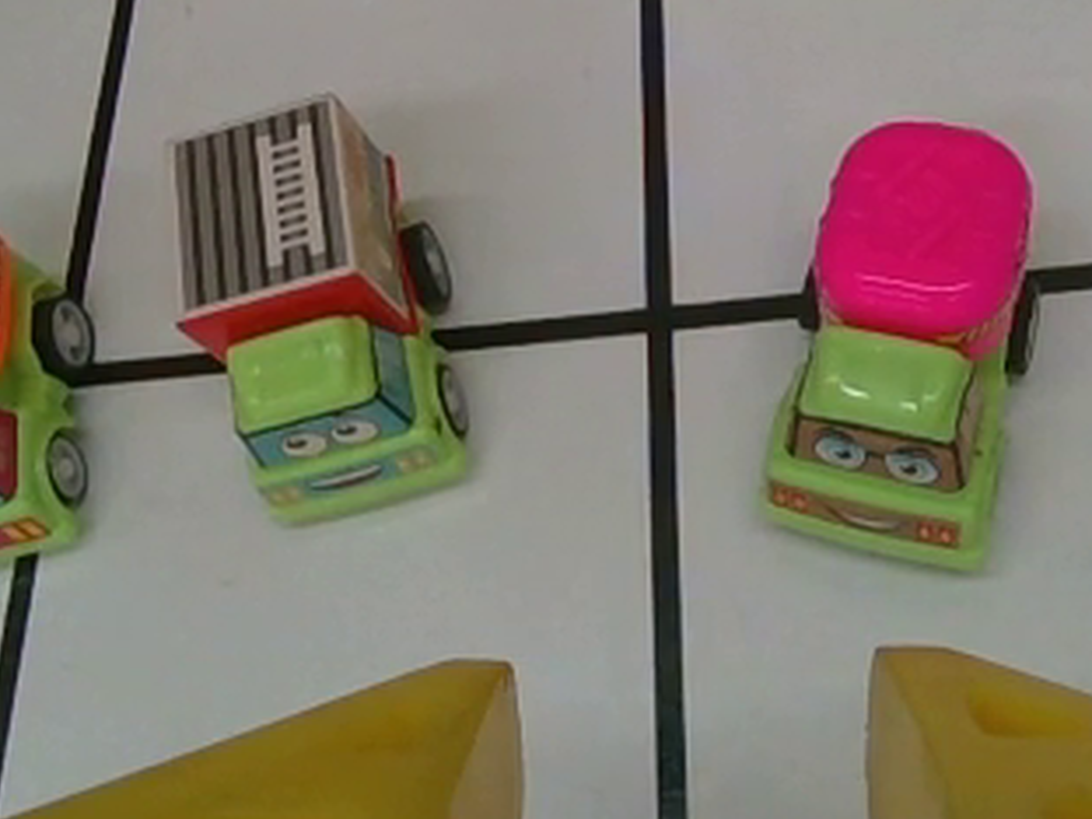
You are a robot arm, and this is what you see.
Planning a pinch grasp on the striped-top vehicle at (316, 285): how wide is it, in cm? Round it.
4

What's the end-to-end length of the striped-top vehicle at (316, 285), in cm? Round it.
6

